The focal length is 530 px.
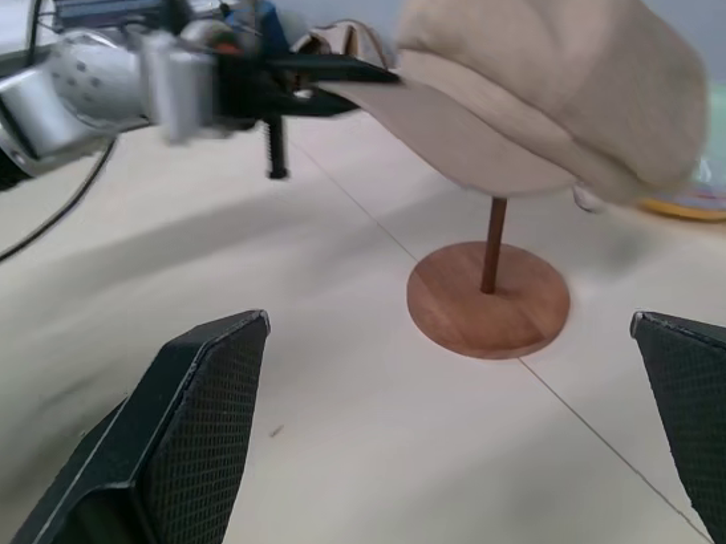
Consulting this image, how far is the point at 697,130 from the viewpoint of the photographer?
334mm

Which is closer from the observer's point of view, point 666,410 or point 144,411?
point 144,411

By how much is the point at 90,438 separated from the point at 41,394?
40.5 centimetres

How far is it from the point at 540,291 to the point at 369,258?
0.532ft

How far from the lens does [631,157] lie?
0.320 m

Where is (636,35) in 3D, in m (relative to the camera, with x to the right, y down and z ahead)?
(0.159, -0.138, 0.301)

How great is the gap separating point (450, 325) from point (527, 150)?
158 millimetres

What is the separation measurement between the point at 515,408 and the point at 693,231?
30.7 centimetres

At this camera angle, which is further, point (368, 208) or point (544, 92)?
point (368, 208)

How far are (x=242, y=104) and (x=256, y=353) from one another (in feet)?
0.914

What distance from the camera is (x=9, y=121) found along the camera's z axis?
335 mm

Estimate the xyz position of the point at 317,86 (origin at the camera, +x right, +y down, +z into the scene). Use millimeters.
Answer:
(-29, -119, 338)

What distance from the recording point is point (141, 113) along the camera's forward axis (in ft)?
1.102

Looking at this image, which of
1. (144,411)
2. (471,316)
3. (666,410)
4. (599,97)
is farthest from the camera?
(471,316)

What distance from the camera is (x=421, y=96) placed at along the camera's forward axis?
1.090 feet

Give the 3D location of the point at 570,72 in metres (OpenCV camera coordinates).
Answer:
(0.118, -0.114, 0.296)

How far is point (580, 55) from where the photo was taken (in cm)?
29.4

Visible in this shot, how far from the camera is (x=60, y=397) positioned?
39.6 cm

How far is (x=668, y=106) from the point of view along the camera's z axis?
0.321 meters

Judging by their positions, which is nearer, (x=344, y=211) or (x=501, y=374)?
(x=501, y=374)

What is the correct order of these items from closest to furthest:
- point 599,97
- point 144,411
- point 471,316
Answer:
point 144,411, point 599,97, point 471,316

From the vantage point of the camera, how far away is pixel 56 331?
450 mm

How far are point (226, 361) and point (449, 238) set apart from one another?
0.465 meters
